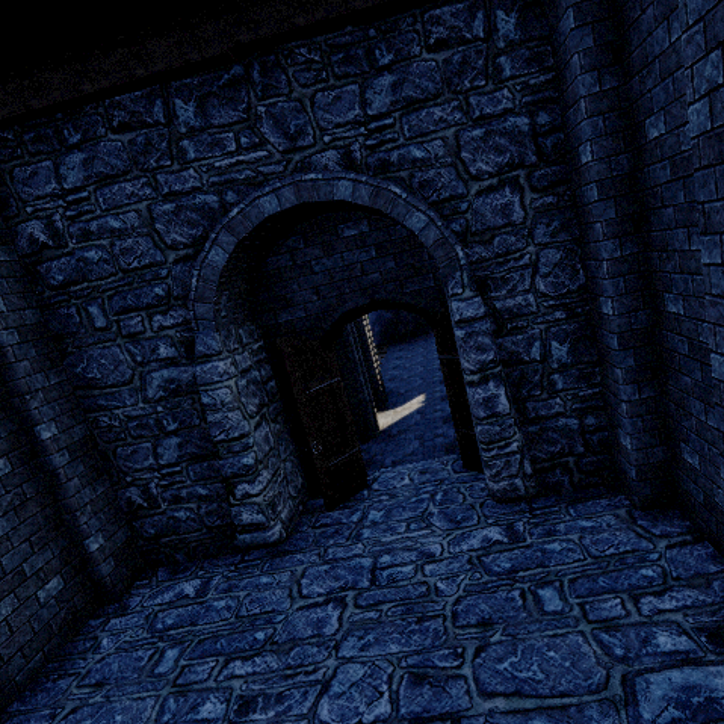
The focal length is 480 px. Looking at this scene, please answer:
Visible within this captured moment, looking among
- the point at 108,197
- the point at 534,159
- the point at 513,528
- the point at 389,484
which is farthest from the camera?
the point at 389,484

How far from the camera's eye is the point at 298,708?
394 centimetres

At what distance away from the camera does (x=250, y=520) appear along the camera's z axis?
631 centimetres

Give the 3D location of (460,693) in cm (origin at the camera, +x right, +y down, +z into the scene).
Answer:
(77, 256, 363)

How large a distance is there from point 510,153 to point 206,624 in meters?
6.10

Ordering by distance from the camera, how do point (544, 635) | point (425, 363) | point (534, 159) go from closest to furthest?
point (544, 635), point (534, 159), point (425, 363)

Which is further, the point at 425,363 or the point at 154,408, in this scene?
the point at 425,363

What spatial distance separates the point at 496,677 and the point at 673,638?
1411mm

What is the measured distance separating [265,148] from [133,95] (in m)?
1.53

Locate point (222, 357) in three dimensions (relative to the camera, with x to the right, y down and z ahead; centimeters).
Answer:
(-166, -5, 604)

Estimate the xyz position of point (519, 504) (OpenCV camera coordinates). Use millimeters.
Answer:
(2014, 1807, 5950)

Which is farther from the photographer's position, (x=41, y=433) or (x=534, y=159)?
(x=41, y=433)

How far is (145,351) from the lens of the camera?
6.24 m

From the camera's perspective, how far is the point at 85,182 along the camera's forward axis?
588cm

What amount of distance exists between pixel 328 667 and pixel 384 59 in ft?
19.6

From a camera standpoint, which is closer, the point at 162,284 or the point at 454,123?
the point at 454,123

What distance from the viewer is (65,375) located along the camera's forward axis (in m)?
6.43

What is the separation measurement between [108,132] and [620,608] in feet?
23.3

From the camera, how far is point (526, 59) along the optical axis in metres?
4.97

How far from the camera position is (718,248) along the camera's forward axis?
2.69m

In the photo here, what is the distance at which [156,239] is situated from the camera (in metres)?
5.91

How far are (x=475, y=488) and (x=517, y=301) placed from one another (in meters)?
2.74

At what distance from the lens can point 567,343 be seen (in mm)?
5505
